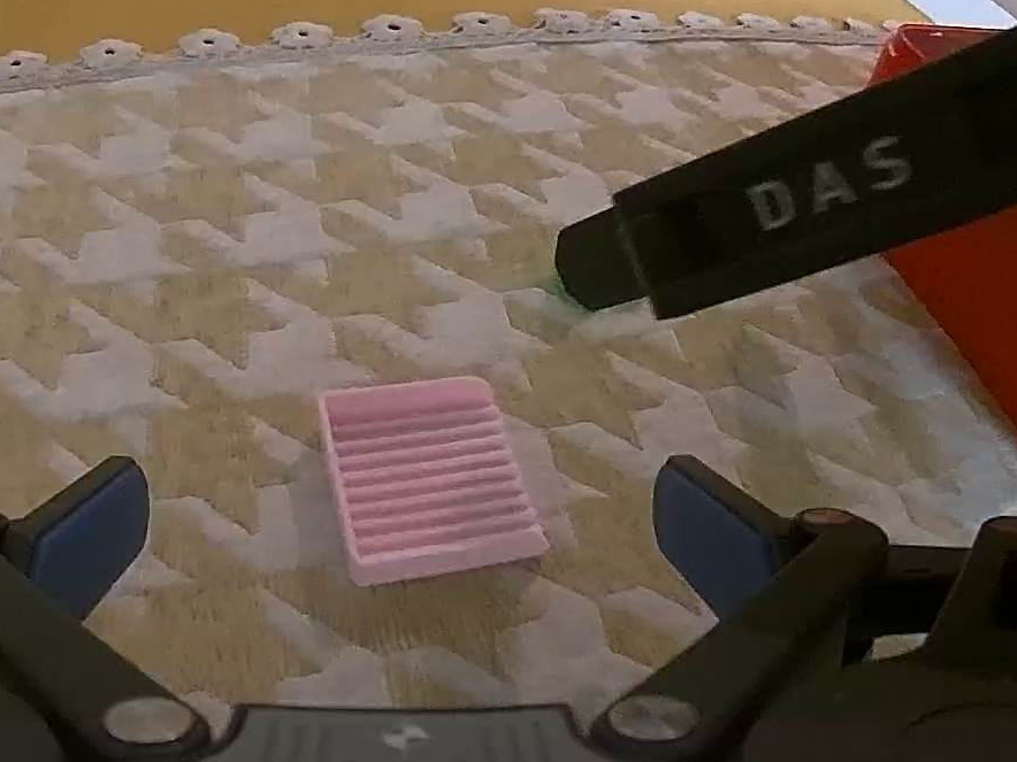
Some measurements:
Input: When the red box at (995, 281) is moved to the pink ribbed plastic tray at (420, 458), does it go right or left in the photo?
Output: left
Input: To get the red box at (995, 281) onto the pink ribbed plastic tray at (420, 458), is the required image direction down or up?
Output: down
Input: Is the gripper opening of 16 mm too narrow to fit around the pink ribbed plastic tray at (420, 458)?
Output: yes
